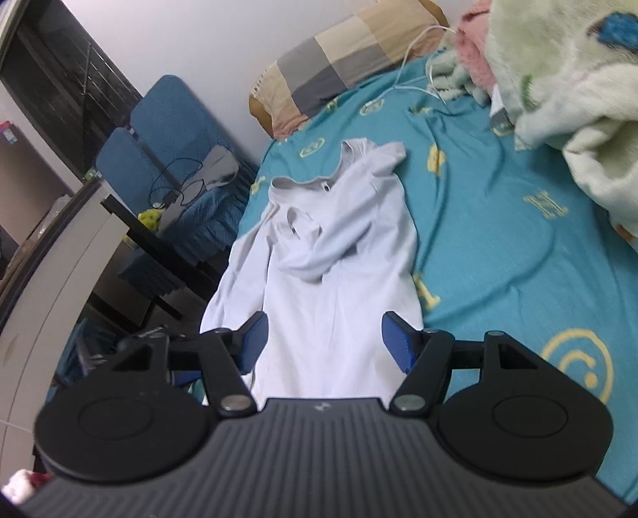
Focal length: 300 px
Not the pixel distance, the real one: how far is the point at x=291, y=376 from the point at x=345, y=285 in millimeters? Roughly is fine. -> 115 millimeters.
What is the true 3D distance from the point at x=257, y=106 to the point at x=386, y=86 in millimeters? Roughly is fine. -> 559 millimeters.
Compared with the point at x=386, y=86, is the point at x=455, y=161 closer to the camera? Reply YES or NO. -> YES.
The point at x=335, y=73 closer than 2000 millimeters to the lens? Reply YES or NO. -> YES.
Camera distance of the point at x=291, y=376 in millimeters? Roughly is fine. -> 289 millimeters.
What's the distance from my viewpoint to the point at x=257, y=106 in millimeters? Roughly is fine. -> 1055 millimeters.
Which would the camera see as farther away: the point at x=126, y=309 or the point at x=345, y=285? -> The point at x=126, y=309.
